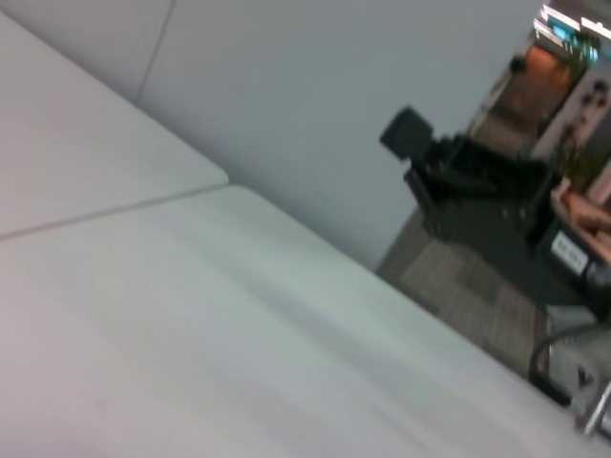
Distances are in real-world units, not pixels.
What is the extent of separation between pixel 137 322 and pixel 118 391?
0.067 m

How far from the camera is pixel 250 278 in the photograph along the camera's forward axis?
1.732 feet

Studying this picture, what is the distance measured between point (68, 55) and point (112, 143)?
231mm

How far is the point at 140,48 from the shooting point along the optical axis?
739 millimetres

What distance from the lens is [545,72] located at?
6265mm

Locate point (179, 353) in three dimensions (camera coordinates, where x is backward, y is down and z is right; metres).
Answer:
(-0.396, 0.082, -0.081)

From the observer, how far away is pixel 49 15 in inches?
30.54

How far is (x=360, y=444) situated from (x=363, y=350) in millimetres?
116

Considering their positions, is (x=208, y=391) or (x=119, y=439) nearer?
(x=119, y=439)

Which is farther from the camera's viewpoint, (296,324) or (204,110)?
(204,110)

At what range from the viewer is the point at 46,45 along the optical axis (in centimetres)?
78.7

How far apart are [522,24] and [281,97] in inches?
10.55

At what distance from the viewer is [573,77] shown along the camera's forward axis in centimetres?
622.3

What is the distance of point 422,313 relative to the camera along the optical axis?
0.642 meters

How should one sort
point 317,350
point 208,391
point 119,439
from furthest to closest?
point 317,350 > point 208,391 > point 119,439

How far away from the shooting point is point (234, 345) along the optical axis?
1.418 ft

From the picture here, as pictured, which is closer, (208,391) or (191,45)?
(208,391)

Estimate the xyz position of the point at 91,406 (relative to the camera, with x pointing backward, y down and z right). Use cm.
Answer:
(-32.5, 9.7, -11.5)

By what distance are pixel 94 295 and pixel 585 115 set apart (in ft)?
22.817

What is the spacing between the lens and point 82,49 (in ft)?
2.534

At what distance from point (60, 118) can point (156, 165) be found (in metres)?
0.108

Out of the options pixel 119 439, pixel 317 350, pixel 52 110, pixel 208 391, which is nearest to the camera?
pixel 119 439

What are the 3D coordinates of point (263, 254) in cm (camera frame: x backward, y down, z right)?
(-57.9, 2.2, -3.6)
